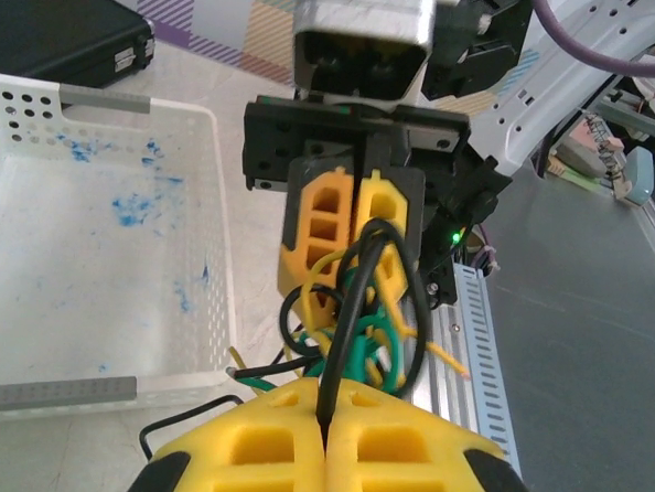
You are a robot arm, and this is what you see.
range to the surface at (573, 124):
74.5 centimeters
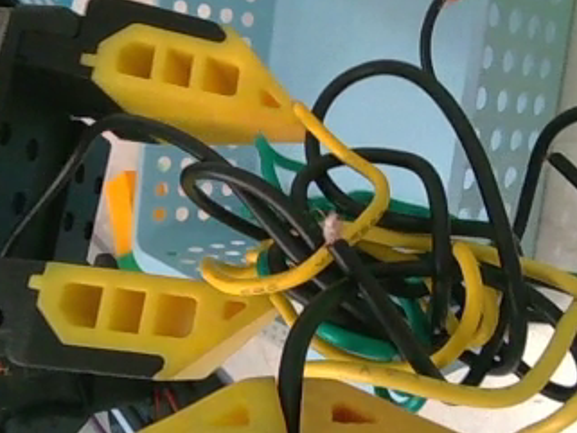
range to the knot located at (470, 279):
14.1 centimeters
